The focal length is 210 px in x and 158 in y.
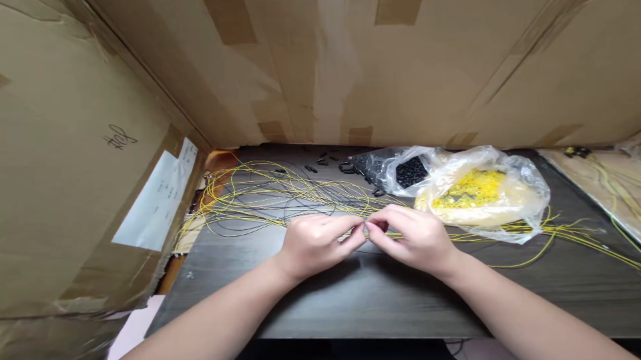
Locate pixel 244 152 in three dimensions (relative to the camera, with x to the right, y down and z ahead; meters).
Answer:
(-0.199, -0.095, 0.572)

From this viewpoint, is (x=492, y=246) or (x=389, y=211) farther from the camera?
(x=492, y=246)

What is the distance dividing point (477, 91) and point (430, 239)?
375 mm

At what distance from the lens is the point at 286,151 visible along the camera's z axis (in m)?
0.556

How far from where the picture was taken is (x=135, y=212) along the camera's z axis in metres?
0.318

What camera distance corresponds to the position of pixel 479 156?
1.287 ft

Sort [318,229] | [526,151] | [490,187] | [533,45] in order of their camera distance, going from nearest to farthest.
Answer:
[318,229], [533,45], [490,187], [526,151]

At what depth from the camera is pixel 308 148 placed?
552 millimetres

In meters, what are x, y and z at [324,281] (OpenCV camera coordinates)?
(0.006, 0.199, 0.309)

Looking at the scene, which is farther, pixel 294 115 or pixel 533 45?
pixel 294 115

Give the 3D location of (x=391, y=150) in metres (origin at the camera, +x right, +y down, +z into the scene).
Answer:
(0.169, -0.094, 0.491)

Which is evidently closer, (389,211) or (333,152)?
(389,211)

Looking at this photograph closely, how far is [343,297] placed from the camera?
0.290 metres

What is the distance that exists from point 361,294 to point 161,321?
0.276m

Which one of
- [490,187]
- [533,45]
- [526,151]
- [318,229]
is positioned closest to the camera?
[318,229]

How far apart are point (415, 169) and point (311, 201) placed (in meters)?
0.253

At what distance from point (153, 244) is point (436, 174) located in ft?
1.699

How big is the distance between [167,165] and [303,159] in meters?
0.268

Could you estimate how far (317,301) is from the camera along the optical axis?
290mm

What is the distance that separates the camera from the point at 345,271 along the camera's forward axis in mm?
319

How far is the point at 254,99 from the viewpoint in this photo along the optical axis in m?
0.439

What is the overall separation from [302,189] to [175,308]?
30.4cm

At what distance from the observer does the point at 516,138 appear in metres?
0.496
